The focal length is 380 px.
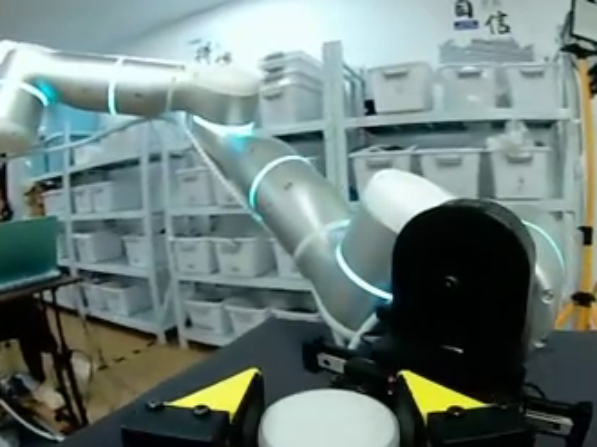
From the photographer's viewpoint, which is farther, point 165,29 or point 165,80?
point 165,29

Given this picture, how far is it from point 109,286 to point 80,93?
100.04 inches

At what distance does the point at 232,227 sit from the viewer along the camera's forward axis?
2499 millimetres

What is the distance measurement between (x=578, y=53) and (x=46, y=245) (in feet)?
7.321

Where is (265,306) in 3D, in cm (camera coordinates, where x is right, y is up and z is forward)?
(-18.6, -45.0, 204.1)

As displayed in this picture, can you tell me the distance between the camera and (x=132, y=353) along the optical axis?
216.7cm

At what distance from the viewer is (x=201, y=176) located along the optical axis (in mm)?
2199

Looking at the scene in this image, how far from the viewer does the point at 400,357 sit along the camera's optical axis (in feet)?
0.561

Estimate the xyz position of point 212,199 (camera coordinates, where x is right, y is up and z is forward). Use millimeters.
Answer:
(-502, 140, 2187)

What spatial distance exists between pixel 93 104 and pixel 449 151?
1.392 metres

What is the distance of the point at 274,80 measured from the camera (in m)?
1.929

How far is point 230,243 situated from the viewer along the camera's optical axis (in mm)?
2062

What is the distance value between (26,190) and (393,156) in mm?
3500

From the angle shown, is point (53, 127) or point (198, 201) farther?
point (53, 127)

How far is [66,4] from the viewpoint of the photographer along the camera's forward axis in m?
2.276

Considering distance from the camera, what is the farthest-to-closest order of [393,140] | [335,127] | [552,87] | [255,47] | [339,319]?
[255,47] → [393,140] → [335,127] → [552,87] → [339,319]

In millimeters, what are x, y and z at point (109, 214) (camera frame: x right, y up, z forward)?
(-1426, 83, 2624)

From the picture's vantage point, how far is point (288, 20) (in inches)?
93.96

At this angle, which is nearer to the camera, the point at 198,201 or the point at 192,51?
the point at 198,201

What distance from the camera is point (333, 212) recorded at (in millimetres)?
428

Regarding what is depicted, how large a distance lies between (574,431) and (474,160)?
1.570 m

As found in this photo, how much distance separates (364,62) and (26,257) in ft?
6.857

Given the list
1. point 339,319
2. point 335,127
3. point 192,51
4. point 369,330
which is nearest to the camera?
point 369,330
